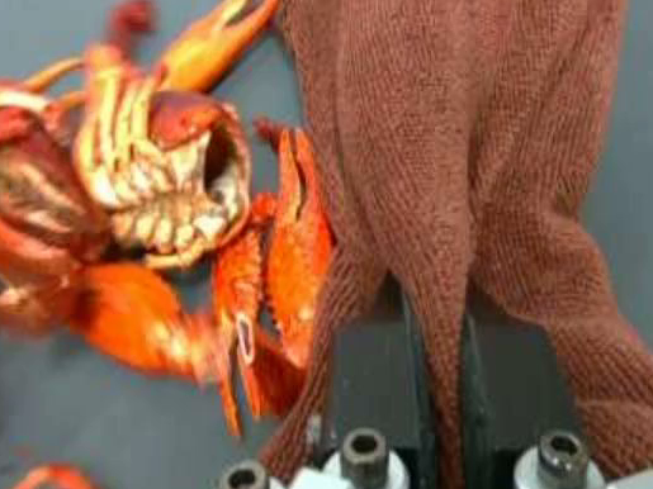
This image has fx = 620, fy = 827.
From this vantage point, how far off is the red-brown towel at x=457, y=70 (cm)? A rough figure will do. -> 15 cm.
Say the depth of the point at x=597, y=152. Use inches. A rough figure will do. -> 6 in.
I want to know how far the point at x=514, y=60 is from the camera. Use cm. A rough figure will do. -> 15 cm.
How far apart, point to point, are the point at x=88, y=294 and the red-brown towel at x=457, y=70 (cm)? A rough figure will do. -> 10 cm.
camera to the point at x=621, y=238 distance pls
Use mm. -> 153 mm.
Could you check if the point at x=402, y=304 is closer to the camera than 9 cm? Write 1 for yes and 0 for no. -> 0
